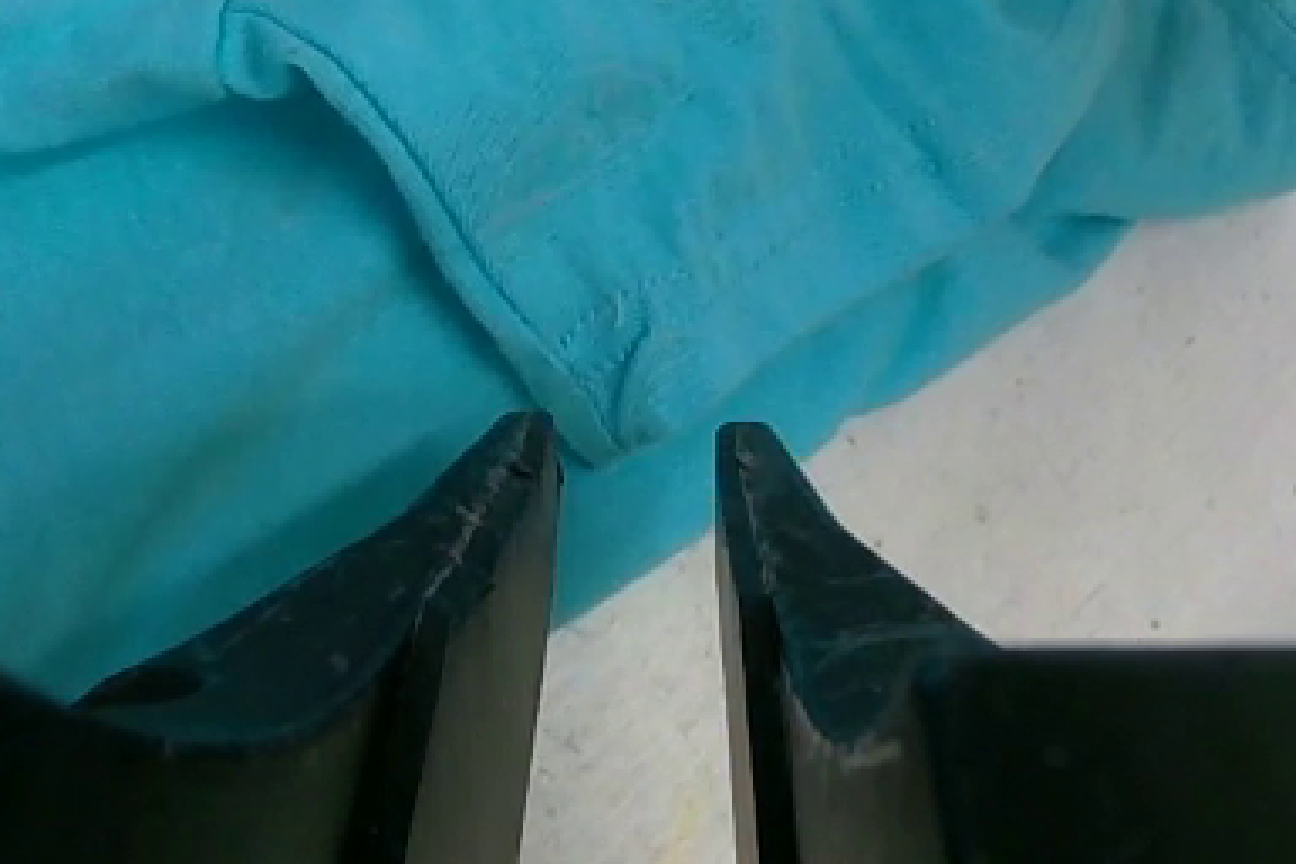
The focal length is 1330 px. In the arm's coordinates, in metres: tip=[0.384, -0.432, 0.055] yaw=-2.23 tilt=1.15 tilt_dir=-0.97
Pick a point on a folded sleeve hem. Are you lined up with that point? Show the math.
Folded sleeve hem: at (588, 362)
Going straight down, the gripper lands at: (574, 453)
Offset right in the picture ~ 0.000 m
Offset up in the picture ~ 0.011 m
Picture right, in the arm's axes = (cos(yaw), sin(yaw)) = (cos(-2.23), sin(-2.23)) = (-0.612, -0.790)
Picture up, in the arm's axes = (-sin(yaw), cos(yaw)) = (0.790, -0.612)
Move = offset right * picture right + offset up * picture up = 0.000 * (-0.612, -0.790) + 0.011 * (0.790, -0.612) = (0.009, -0.007) m
New position = tip + move = (0.384, -0.432) + (0.009, -0.007) = (0.393, -0.439) m
Length of the move = sqrt(0.009**2 + (-0.007)**2) = 0.011 m
Lined up (within 0.02 m)? 0.011 < 0.02, so yes
